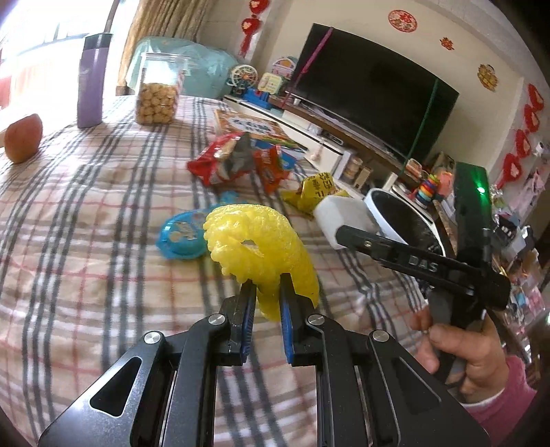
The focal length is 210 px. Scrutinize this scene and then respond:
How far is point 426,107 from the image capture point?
0.94m

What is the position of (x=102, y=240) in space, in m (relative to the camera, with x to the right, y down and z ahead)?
(-0.142, 0.012, 0.147)

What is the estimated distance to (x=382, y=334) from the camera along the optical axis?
0.06m

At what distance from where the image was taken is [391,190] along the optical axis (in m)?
1.22

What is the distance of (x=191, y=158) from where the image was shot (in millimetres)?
284

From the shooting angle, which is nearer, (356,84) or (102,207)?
(102,207)

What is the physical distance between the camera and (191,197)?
8.69 inches

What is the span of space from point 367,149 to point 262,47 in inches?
57.48

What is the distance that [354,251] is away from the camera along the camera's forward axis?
0.825 feet

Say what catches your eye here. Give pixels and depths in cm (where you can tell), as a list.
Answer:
- plaid-covered counter (86, 213): 15.2 cm
- yellow foam fruit net (261, 254)

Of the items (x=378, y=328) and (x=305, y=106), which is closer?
(x=378, y=328)

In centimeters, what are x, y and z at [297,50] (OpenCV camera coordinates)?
(29.5, -158.4, 141.0)

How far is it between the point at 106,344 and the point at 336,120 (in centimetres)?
160.6

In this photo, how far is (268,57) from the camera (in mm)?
1586

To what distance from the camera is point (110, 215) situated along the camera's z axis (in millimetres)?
164

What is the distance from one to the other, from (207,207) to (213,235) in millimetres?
104

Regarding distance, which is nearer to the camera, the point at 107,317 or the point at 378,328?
the point at 107,317
